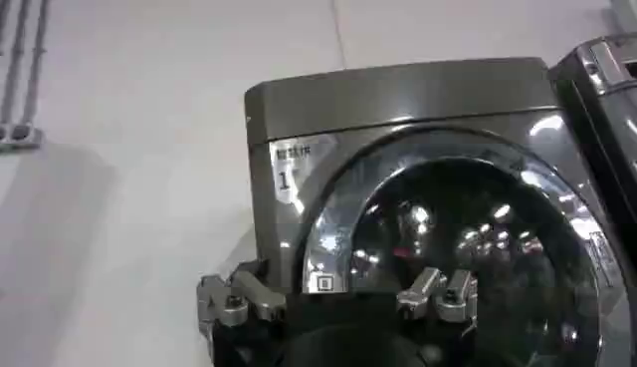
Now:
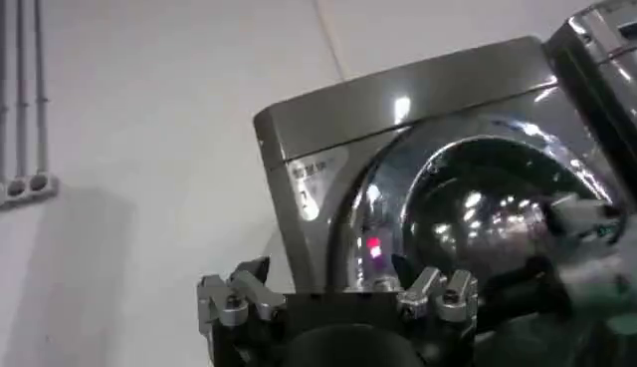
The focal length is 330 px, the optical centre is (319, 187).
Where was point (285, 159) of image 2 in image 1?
[269, 138]
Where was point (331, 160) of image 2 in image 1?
[317, 146]
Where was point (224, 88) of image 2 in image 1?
[228, 69]
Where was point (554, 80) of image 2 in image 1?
[554, 104]
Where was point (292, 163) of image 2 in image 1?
[276, 143]
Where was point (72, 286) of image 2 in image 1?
[36, 243]
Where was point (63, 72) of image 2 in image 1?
[67, 26]
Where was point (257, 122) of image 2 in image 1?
[247, 98]
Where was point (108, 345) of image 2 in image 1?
[63, 309]
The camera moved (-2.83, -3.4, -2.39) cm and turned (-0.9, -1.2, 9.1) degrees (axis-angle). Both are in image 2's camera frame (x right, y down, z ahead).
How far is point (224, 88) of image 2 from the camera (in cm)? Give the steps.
Same point in image 1: (228, 69)
Lens distortion: small
Corrected for the turn = (228, 69) rotated by (0.9, 1.2, -9.1) degrees = (217, 79)
Disparity in y = 79 − 88 = -9 px, too small to triangulate
Estimated depth ≈ 164.6 cm
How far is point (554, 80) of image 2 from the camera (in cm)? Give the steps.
Same point in image 1: (554, 104)
Lens distortion: small
Corrected for the turn = (554, 104) rotated by (0.9, 1.2, -9.1) degrees = (549, 60)
Disparity in y = 60 − 80 = -20 px
Pixels from centre = 60 − 187 = -127 px
Depth = (focal length × move down − pixels from centre × move ahead) / disparity = (330 × (-3.4) − (-127) × (-2.39)) / (-20) = (-1122 − 303.53) / (-20) = -1425.53 / (-20) = 71.3 cm
